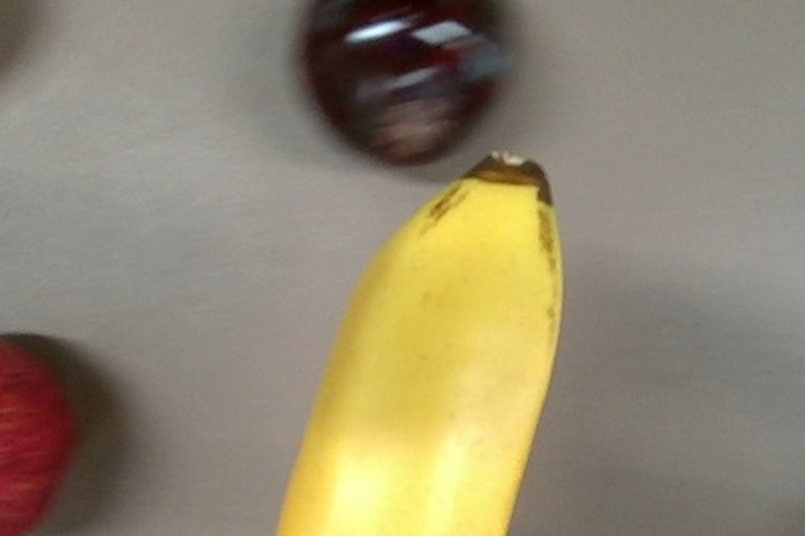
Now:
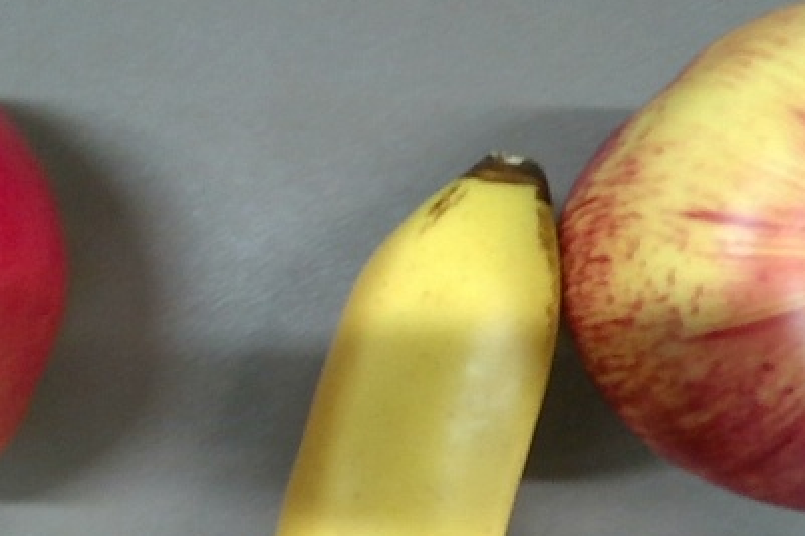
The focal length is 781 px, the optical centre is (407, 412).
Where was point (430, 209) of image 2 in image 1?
moved
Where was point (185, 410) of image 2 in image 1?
out of view
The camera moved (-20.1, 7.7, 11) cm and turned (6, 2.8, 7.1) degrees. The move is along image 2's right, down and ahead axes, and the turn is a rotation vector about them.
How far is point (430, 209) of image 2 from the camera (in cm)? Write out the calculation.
In image 1: it moved, so can't triangulate
Estimated depth ≈ 13.0 cm
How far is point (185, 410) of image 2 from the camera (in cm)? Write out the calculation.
In image 1: out of view, so can't triangulate
Estimated depth ≈ 15.8 cm
